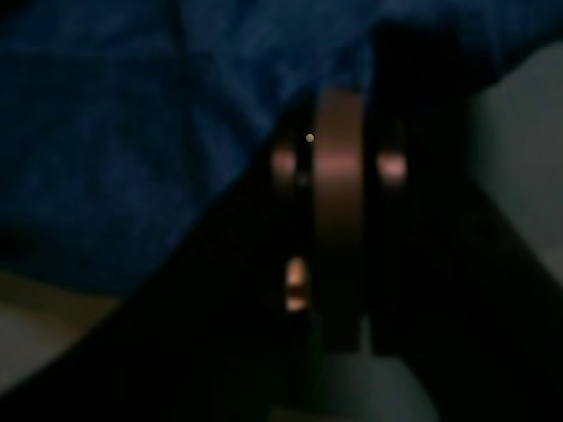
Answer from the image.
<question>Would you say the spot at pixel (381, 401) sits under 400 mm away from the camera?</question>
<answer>yes</answer>
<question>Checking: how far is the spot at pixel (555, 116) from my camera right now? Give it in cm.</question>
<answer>14 cm</answer>
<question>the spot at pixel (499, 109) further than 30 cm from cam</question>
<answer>no</answer>
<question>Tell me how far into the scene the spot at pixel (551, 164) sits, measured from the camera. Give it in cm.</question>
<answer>14 cm</answer>
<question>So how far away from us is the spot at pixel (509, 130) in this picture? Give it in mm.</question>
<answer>143 mm</answer>
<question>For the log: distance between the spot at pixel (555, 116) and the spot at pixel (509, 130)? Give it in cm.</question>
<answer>1 cm</answer>
